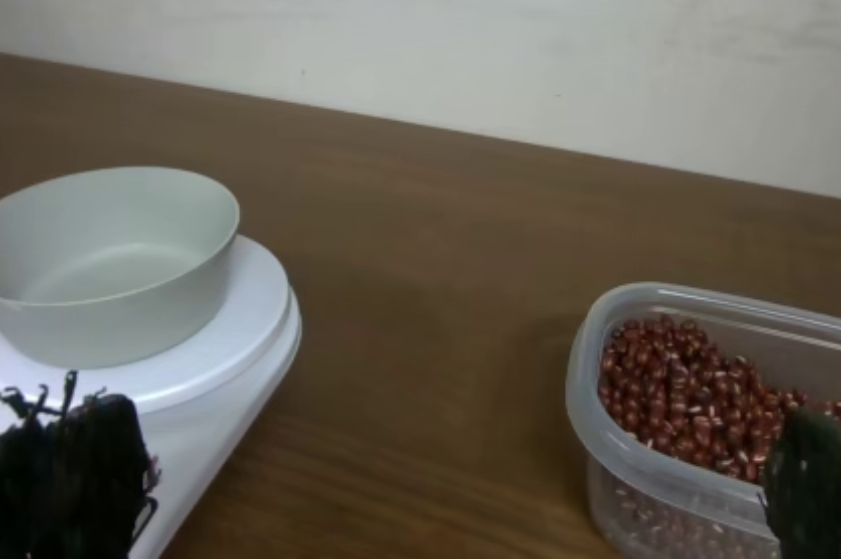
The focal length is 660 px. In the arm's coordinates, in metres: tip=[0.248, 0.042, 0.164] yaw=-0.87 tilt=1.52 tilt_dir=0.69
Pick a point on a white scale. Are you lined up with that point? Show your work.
White scale: at (200, 389)
Where the gripper would land, going straight down: below the image
Gap right in the image ≈ -0.110 m
Gap up in the image ≈ 0.148 m
Image right, in the arm's axes = (cos(yaw), sin(yaw)) = (cos(-0.87), sin(-0.87)) = (0.645, -0.764)
Image up, in the arm's axes = (-sin(yaw), cos(yaw)) = (0.764, 0.645)
Move = gap right * image right + gap up * image up = -0.110 * (0.645, -0.764) + 0.148 * (0.764, 0.645) = (0.042, 0.179) m
Goal = tip + move = (0.248, 0.042) + (0.042, 0.179) = (0.290, 0.221) m
Distance to move = sqrt(0.042^2 + 0.179^2) = 0.184 m
Lined up (within 0.02 m)? 0.184 >= 0.02, so no
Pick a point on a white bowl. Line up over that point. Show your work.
White bowl: at (89, 260)
Where the gripper would land, going straight down: below the image
Gap right in the image ≈ -0.195 m
Gap up in the image ≈ 0.223 m
Image right, in the arm's axes = (cos(yaw), sin(yaw)) = (cos(-0.87), sin(-0.87)) = (0.645, -0.764)
Image up, in the arm's axes = (-sin(yaw), cos(yaw)) = (0.764, 0.645)
Move = gap right * image right + gap up * image up = -0.195 * (0.645, -0.764) + 0.223 * (0.764, 0.645) = (0.045, 0.293) m
Goal = tip + move = (0.248, 0.042) + (0.045, 0.293) = (0.293, 0.335) m
Distance to move = sqrt(0.045^2 + 0.293^2) = 0.296 m
Lined up already (within 0.02 m)? 0.296 >= 0.02, so no
